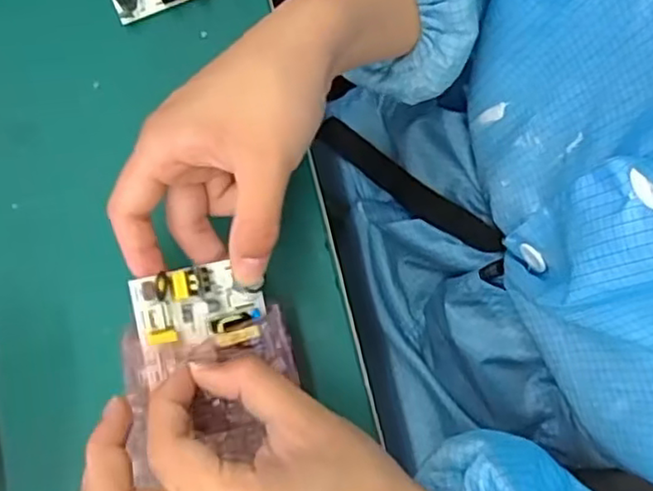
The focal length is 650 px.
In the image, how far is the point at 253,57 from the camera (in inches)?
11.21

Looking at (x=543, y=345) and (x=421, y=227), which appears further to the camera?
(x=421, y=227)

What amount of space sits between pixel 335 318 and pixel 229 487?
0.459ft

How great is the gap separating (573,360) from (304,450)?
0.607 ft

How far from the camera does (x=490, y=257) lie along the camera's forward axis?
474 mm

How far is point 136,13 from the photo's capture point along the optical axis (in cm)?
38.7

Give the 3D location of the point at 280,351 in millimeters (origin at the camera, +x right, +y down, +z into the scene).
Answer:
(-22, 50, 322)

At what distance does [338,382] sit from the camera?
0.371 meters

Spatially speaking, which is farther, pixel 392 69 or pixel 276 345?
pixel 392 69

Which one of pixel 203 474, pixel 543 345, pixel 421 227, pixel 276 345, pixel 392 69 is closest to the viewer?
pixel 203 474

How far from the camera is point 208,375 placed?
291mm

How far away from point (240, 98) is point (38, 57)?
7.16 inches

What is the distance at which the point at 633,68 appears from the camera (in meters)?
0.269

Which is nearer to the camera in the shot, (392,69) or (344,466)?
(344,466)

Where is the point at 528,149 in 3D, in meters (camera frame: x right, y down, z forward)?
(0.113, -0.054, 0.358)

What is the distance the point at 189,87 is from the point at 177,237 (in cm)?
7.8

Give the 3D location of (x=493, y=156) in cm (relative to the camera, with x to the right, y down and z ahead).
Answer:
(10.2, -5.4, 39.1)

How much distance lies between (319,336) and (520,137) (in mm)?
160

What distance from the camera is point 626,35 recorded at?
0.871 feet

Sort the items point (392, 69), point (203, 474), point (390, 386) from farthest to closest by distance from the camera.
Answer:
point (390, 386)
point (392, 69)
point (203, 474)

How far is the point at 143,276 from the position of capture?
12.55 inches

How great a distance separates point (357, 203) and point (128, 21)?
0.842 feet

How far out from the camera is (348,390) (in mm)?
368
